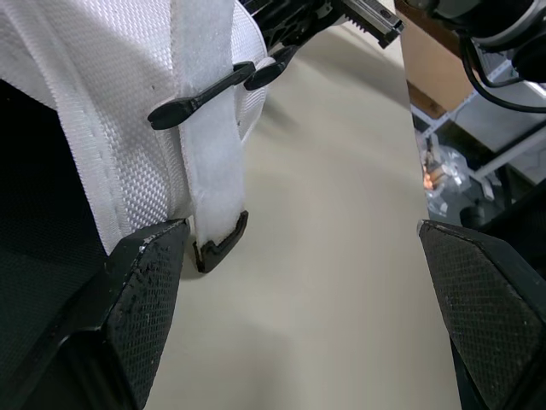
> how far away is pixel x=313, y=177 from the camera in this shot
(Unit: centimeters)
Pixel x=313, y=177 sits about 19.3cm away.
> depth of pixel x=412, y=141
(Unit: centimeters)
It's 28.0cm away.
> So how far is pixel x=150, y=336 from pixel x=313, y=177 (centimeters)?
That's roughly 13.8cm.
